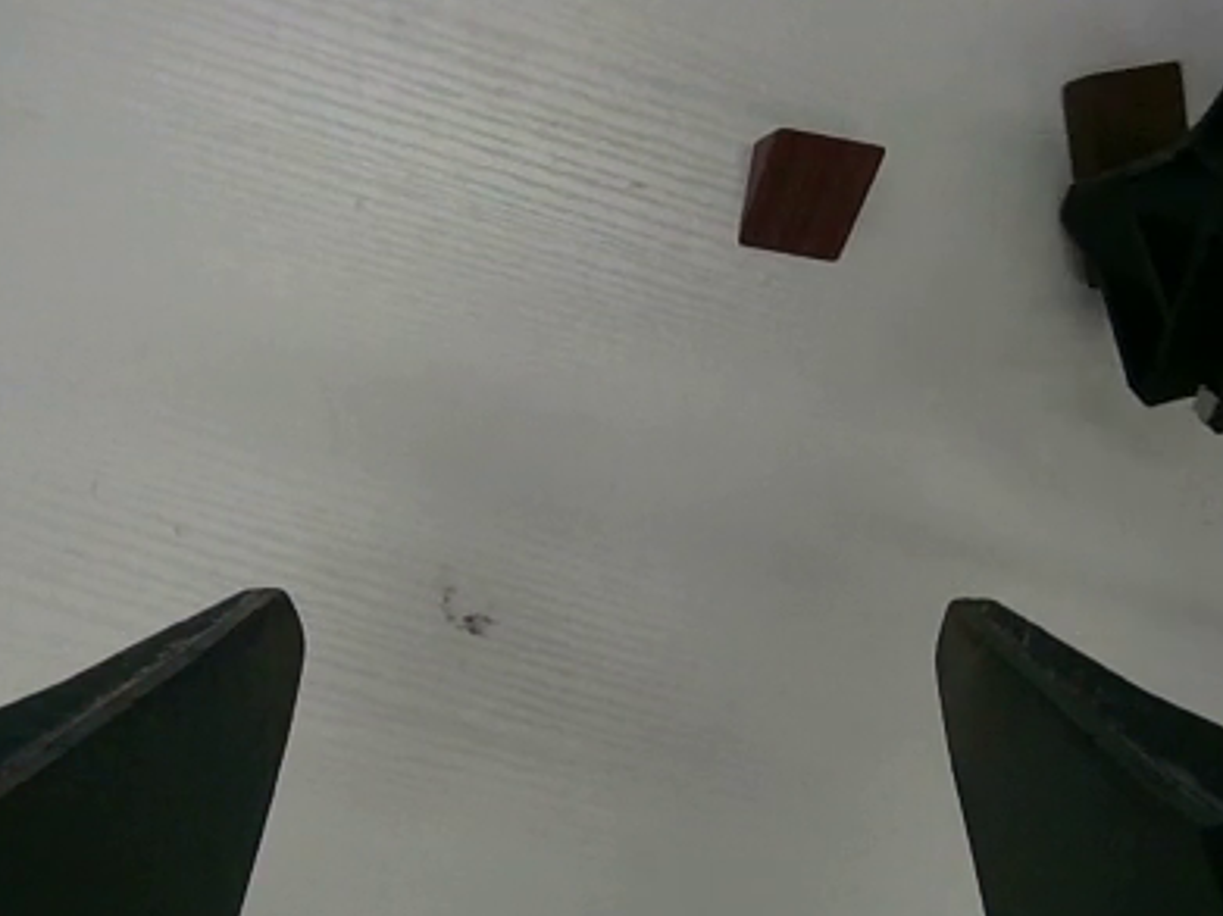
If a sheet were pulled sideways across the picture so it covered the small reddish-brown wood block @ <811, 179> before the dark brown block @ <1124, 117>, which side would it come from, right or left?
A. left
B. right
A.
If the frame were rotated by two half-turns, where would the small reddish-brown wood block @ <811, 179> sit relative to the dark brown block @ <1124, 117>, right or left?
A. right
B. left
B.
